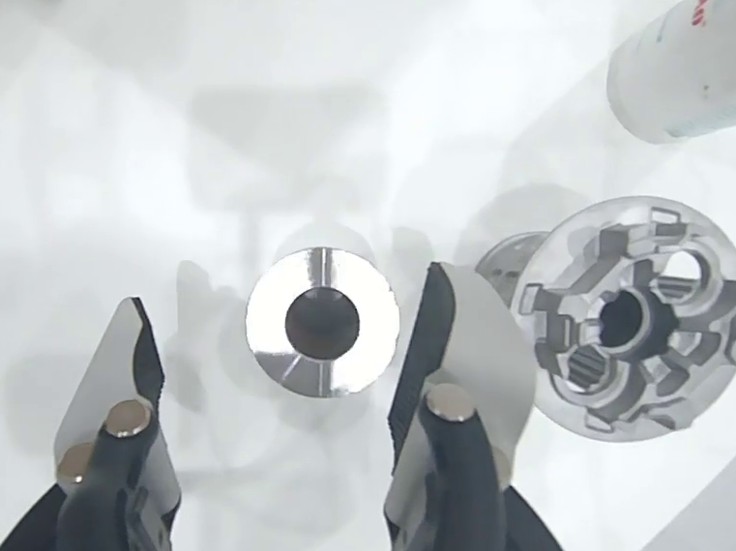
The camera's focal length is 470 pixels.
The estimated depth of the shiny metal cylinder at (322, 319) from the camera is 121 millimeters.
The grey toothed metal hub at (634, 330) lies at roughly 114 millimeters from the camera.
The span of the shiny metal cylinder at (322, 319) from edge to edge is 39 millimeters.
